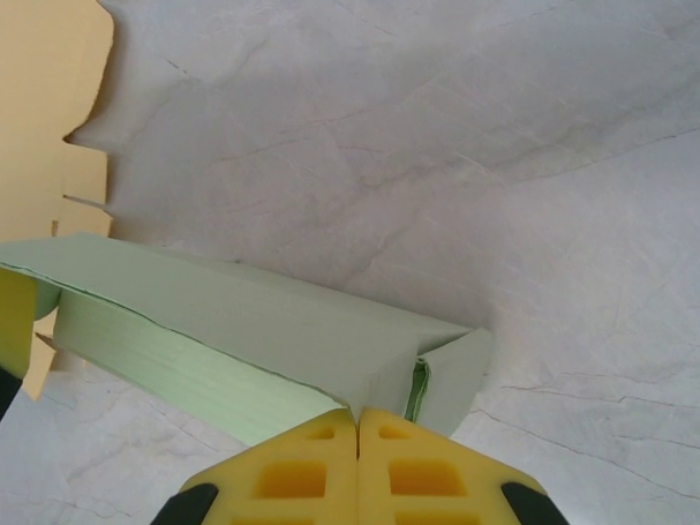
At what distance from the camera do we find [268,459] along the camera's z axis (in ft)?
0.231

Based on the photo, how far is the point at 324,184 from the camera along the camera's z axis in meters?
0.248

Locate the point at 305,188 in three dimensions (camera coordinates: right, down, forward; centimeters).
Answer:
(-2.5, -4.1, 25.3)

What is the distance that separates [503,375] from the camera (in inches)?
8.38

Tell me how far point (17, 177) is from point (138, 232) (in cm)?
13.0

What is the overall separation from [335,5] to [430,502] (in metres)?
0.257

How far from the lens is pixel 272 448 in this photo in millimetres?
73

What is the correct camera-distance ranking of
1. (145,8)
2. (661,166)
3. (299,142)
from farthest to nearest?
(145,8) > (299,142) > (661,166)

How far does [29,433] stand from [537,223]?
14.83 inches

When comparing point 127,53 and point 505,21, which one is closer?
point 505,21

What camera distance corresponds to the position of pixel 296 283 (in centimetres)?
24.2

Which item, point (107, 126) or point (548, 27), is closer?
point (548, 27)

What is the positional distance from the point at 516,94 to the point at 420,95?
0.151 ft

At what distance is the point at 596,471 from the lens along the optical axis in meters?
0.198

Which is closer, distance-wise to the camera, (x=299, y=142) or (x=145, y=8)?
(x=299, y=142)

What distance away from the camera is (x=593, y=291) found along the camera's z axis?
0.655 ft

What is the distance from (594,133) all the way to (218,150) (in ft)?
0.666

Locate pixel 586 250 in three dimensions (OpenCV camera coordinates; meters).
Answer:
(0.105, -0.005, 0.201)

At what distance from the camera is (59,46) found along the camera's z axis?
1.069 feet

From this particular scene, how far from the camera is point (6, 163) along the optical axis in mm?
346

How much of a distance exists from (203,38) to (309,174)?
11.7 cm

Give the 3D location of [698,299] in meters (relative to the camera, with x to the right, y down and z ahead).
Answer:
(0.144, 0.015, 0.185)

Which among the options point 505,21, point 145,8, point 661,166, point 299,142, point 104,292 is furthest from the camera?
point 145,8
